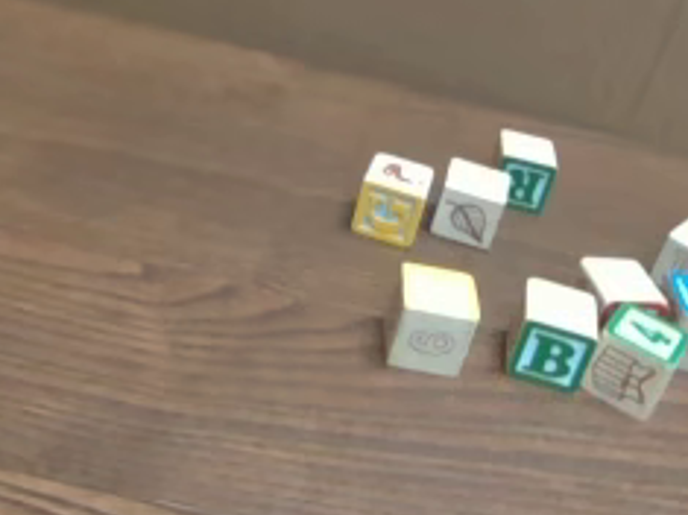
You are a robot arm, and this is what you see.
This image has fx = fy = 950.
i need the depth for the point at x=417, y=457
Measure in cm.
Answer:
Along the camera's viewing axis, the point at x=417, y=457 is 35 cm out.
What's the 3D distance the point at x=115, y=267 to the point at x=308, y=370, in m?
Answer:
The actual distance between the point at x=115, y=267 and the point at x=308, y=370 is close to 0.09 m.
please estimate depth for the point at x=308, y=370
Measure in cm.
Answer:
The range from the camera to the point at x=308, y=370 is 37 cm.
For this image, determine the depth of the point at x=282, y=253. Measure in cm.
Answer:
The point at x=282, y=253 appears at a camera distance of 43 cm.
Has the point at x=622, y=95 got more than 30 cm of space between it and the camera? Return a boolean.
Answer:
True
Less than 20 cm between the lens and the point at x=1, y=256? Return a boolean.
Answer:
False
